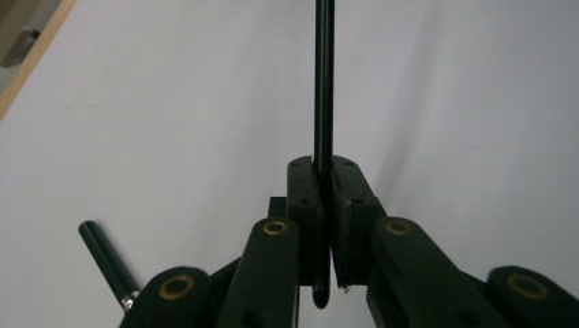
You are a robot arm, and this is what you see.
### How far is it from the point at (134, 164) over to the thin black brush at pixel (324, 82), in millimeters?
~186 millimetres

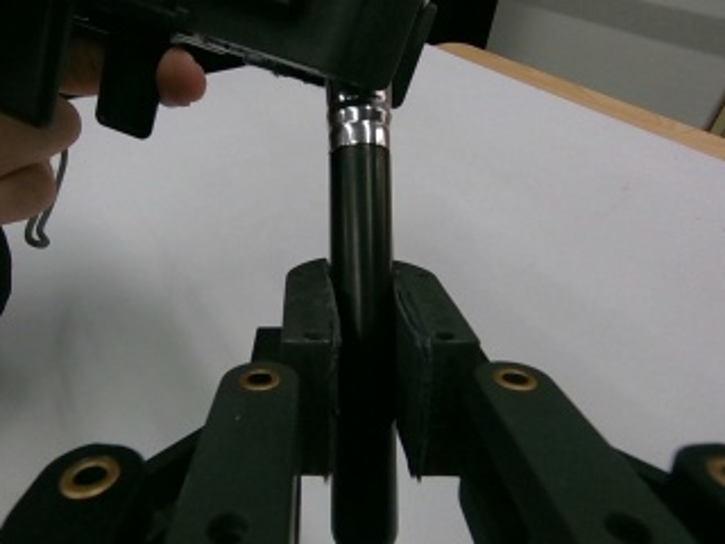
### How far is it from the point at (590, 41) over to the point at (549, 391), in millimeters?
~1635 millimetres

